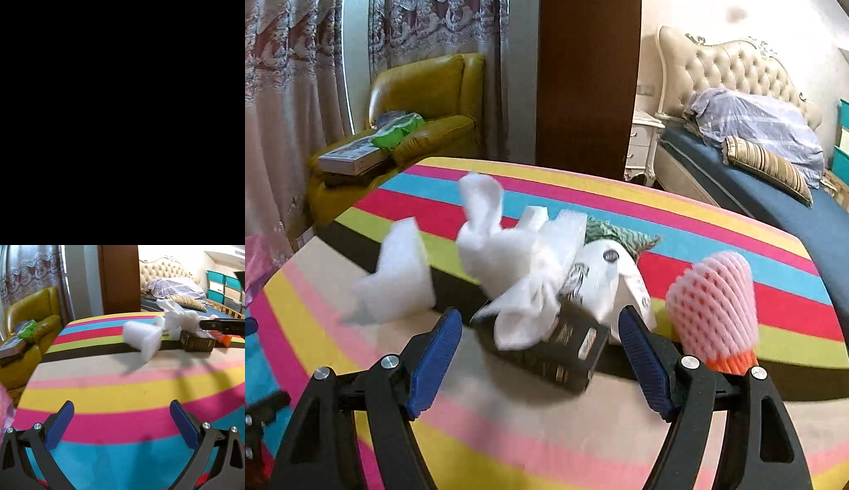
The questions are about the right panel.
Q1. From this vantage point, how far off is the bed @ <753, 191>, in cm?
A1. 78.9

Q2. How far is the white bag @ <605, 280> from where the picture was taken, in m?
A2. 0.174

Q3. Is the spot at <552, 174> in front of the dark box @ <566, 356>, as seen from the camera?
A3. nope

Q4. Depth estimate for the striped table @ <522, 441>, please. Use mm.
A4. 126

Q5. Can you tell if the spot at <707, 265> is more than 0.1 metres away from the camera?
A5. yep

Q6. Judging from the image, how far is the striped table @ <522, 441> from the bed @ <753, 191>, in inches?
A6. 45.1

